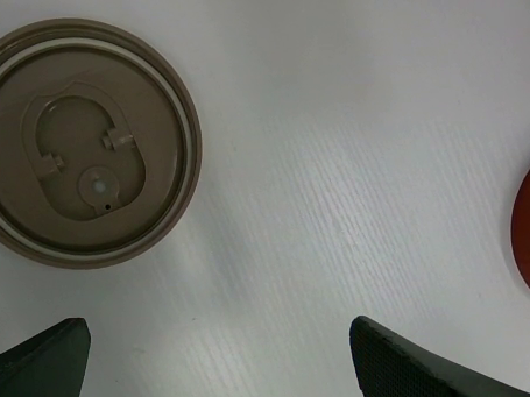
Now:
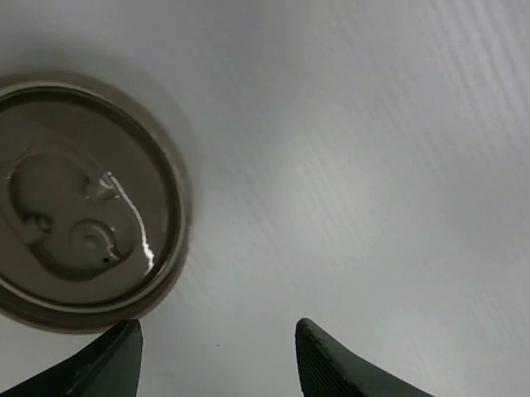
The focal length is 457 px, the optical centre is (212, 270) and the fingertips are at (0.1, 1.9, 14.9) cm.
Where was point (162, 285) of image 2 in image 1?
[153, 239]
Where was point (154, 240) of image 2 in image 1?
[156, 195]
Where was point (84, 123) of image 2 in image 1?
[124, 80]
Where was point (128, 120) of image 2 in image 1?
[161, 85]
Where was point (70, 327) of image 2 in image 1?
[55, 265]
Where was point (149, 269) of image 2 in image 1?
[144, 221]
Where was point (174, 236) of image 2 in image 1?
[175, 194]
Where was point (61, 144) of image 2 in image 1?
[98, 93]
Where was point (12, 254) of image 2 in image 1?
[20, 185]
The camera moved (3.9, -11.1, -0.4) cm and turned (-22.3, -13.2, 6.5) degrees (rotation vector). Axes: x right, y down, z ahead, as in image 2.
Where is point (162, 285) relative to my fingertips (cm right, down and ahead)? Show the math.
Same point in image 1: (153, 239)
Lens distortion: small
Corrected for the turn = (153, 239) rotated by (22.3, 13.2, -6.5) degrees = (245, 47)
Disparity in y = 47 - 285 = -238 px
Pixels from centre = 47 - 270 = -223 px
Depth = (focal length × move down - pixels from centre × move ahead) / disparity = (457 × (-11.1) - (-223) × (-0.4)) / (-238) = (-5072.7 - 89.2) / (-238) = -5161.9 / (-238) = 21.7 cm
Right of the camera = (x - centre x) × depth / focal length = (162 - 212) × 21.7 / 457 = -2.4 cm
Down from the camera = (y - centre y) × depth / focal length = (285 - 270) × 21.7 / 457 = 0.7 cm
Offset = (right, down, depth) - fingertips = (-2.4, 0.7, 21.7) - (0.1, 1.9, 14.9) = (-2.5, -1.2, 6.8) cm
Between the fingers? no
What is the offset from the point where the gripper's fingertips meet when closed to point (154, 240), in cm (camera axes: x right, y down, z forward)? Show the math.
Same point in image 1: (156, 195)
Lens distortion: small
Corrected for the turn = (156, 195) rotated by (22.3, 13.2, -6.5) degrees = (242, -9)
Disparity in y = -9 - 240 = -249 px
Pixels from centre = -9 - 270 = -279 px
Depth = (focal length × move down - pixels from centre × move ahead) / disparity = (457 × (-11.1) - (-279) × (-0.4)) / (-249) = (-5072.7 - 111.6) / (-249) = -5184.3 / (-249) = 20.8 cm
Right of the camera = (x - centre x) × depth / focal length = (154 - 212) × 20.8 / 457 = -2.6 cm
Down from the camera = (y - centre y) × depth / focal length = (240 - 270) × 20.8 / 457 = -1.4 cm
Offset = (right, down, depth) - fingertips = (-2.6, -1.4, 20.8) - (0.1, 1.9, 14.9) = (-2.7, -3.3, 5.9) cm
Between the fingers? no
